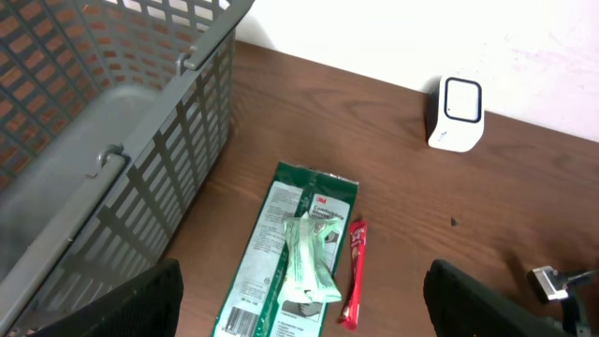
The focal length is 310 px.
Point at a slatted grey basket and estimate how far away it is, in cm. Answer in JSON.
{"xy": [117, 65], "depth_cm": 49.9}
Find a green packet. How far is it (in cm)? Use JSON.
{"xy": [314, 192], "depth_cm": 49.5}
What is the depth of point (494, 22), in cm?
51.2
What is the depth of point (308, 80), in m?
0.638
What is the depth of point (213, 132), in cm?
39.8
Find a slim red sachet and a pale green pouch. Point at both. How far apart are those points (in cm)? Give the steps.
Slim red sachet: pixel (348, 319), depth: about 40.0 cm
Pale green pouch: pixel (309, 285), depth: about 39.0 cm
Gap across the image: about 7.2 cm
Depth gap = 40.0 - 39.0 = 1.0 cm
Straight-line distance = sqrt(gap across the image^2 + depth gap^2) = sqrt(7.2^2 + 1.0^2) = 7.3 cm
